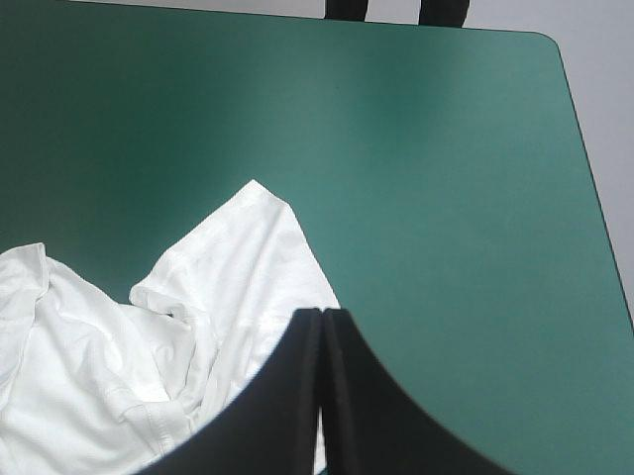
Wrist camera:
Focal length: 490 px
Operator: Is it the case that the spot at x=149, y=390 is closer to the camera than the spot at x=415, y=245? Answer in JSON.
Robot: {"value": true}
Operator: how far away is the T-shirt at x=150, y=337 from the camera in this shot
Use centimeters. Answer in JSON.
Robot: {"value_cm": 46.0}
Operator: Estimate how far from the lens the spot at x=22, y=274 is. Use centimeters. Answer in JSON.
Robot: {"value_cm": 49.2}
Operator: Can you see whether the spot at x=251, y=250 or the spot at x=339, y=460 is farther from the camera? Answer in JSON.
Robot: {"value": "spot at x=251, y=250"}
Operator: what depth is the spot at x=72, y=219 at
Use centimeters. Answer in JSON.
Robot: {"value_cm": 53.0}
Operator: Distance from the spot at x=339, y=460 to the T-shirt at x=150, y=337 (centimeters)? Answer in JSON.
Robot: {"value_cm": 43.1}
Operator: Tell me if the spot at x=356, y=224 is nearer to the camera than 30 cm. Answer in JSON.
Robot: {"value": false}
Operator: What is the true 3D distance from the spot at x=72, y=219 to the spot at x=415, y=245 (centimeters)? Answer in JSON.
Robot: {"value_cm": 36.9}
